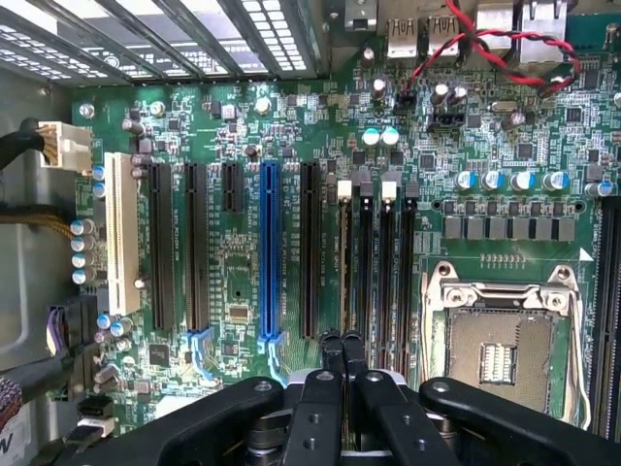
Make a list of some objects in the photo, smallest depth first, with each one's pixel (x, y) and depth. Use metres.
- green computer motherboard: [457, 231], 0.183 m
- white power connector: [74, 144], 0.194 m
- black cable connector: [101, 408], 0.217 m
- white power connector: [107, 425], 0.219 m

